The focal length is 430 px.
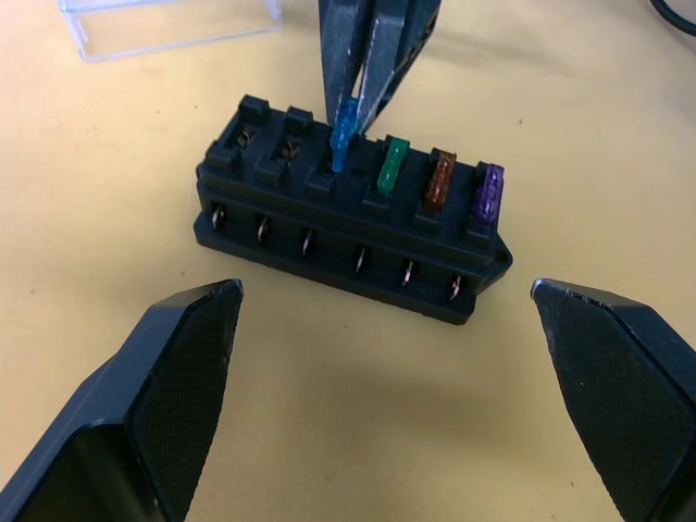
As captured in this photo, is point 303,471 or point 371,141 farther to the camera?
point 371,141

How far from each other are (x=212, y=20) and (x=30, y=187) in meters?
0.115

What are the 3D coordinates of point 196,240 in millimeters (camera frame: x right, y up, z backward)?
(-51, 6, -143)

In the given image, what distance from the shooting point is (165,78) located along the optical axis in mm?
179

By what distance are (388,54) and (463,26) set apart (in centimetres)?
13.2

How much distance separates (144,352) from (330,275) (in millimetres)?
77

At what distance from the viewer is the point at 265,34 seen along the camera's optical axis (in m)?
0.202

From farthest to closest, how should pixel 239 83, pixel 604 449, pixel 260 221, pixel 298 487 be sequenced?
pixel 239 83
pixel 260 221
pixel 298 487
pixel 604 449

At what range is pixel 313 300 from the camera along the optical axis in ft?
0.455

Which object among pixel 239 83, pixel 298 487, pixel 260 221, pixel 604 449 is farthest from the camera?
pixel 239 83

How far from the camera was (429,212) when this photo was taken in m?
0.122

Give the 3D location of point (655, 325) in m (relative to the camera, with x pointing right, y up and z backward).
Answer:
(0.051, -0.011, -0.071)

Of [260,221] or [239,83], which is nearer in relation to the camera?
[260,221]

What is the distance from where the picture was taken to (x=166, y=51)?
18.7 cm

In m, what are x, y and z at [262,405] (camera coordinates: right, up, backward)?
(-0.023, -0.040, -0.116)

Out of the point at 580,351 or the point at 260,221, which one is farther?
the point at 260,221

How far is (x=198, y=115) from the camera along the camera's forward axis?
17.1 centimetres

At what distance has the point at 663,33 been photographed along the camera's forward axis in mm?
248

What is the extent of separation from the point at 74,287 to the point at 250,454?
0.073 metres

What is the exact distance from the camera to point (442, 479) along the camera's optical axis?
11.1cm

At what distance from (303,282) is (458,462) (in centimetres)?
7.0

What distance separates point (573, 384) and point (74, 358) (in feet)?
0.410

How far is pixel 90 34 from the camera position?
186 millimetres
